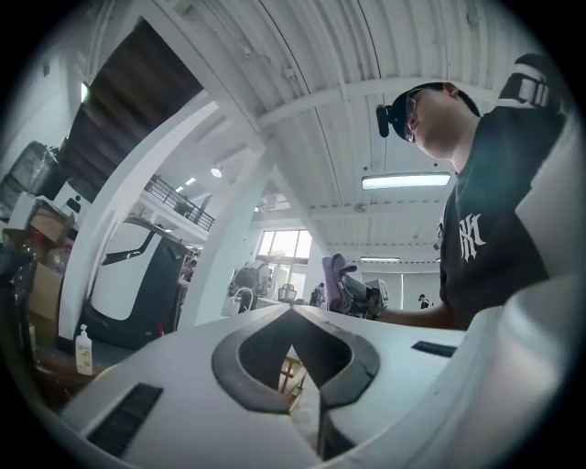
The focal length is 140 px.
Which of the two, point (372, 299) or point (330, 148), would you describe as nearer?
point (372, 299)

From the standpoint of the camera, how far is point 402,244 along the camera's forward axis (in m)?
2.80

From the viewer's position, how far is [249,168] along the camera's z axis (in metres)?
1.27

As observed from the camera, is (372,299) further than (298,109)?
No

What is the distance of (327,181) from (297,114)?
1009mm

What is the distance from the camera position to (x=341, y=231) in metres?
2.97

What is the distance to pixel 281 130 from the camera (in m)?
1.39

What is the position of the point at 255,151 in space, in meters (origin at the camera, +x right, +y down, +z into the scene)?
(-0.419, -0.940, 1.391)

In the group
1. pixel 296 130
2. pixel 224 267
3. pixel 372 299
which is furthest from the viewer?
pixel 296 130

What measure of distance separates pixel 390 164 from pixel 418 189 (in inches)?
25.80

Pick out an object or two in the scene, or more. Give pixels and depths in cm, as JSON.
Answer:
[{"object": "cloth", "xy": [336, 279], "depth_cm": 27.2}]

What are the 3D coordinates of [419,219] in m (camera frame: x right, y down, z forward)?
(2.295, -0.282, 1.981)

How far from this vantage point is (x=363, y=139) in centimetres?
126.2

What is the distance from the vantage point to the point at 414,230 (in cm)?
228.1

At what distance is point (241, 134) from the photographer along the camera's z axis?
1.22 meters

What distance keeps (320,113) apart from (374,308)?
1.66 meters

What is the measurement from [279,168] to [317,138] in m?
0.57

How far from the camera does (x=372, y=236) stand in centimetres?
287.7
